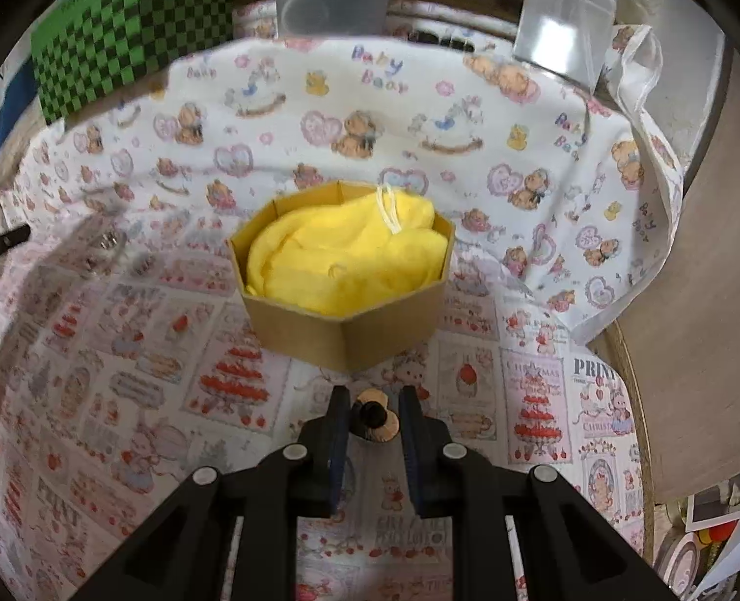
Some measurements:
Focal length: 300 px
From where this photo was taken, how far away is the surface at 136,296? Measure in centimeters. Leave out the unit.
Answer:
17.1
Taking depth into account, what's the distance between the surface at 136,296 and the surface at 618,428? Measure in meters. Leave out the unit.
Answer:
0.365
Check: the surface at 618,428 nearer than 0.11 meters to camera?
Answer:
No.
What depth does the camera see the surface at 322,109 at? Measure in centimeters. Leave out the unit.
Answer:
16.8
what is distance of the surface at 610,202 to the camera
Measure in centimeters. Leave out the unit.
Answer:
17.0
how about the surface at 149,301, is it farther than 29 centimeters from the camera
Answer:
No.
